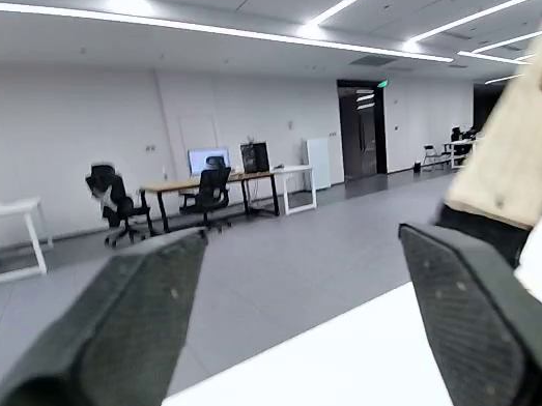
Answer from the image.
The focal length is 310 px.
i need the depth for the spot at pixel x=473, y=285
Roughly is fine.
6cm.
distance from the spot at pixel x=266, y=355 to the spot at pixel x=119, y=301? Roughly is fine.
47cm.
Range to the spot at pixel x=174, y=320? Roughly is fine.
8cm.
